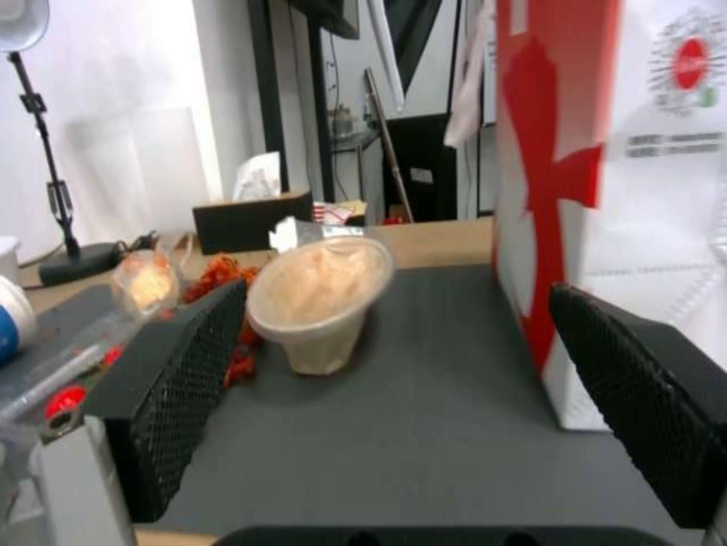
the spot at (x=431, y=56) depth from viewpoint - 263 centimeters.
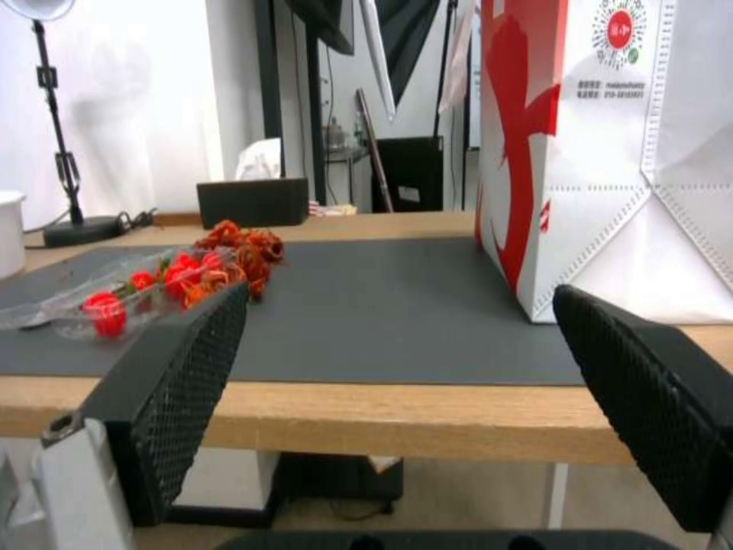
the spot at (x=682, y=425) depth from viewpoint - 7 centimeters.
